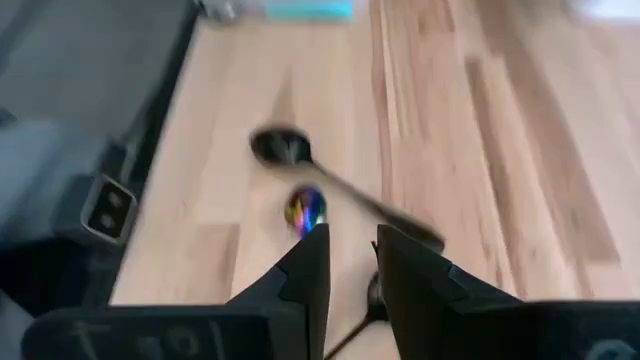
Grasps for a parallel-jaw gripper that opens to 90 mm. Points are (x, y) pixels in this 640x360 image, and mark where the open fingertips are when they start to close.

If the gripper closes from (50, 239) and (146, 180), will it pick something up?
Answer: Yes

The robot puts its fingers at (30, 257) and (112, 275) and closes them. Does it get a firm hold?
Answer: No

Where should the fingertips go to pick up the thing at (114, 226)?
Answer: [[75, 269], [118, 168]]

